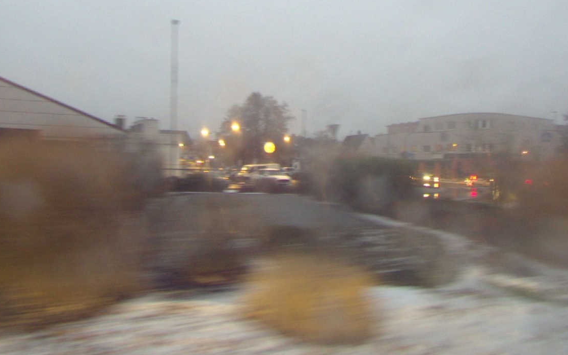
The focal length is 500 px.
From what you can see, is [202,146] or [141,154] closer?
[141,154]

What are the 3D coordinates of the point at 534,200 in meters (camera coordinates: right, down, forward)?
(3.63, 0.32, 7.60)

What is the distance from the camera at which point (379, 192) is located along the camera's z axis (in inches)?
377

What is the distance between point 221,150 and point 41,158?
56.4m

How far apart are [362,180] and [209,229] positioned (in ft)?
17.1

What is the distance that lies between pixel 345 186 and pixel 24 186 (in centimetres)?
687

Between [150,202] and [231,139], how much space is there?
55.3m

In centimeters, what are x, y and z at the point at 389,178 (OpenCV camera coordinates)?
(196, 0, 958)

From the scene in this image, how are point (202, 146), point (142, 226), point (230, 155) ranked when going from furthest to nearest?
point (202, 146) → point (230, 155) → point (142, 226)

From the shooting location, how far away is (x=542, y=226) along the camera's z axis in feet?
25.8

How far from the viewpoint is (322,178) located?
12544mm

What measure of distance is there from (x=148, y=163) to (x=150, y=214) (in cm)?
589

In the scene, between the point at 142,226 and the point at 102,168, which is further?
the point at 142,226

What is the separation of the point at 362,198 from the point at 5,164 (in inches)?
264

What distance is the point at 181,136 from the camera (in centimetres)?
3799

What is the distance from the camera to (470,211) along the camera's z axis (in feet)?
30.1

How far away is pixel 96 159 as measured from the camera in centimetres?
419

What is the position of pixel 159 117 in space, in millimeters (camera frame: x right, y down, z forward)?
(-10146, -4660, 39887)

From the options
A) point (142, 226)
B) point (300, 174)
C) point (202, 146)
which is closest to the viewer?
point (142, 226)

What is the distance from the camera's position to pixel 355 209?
9.55 meters

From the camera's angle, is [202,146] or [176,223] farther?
[202,146]

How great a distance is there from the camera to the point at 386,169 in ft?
31.4

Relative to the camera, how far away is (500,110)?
80575 millimetres
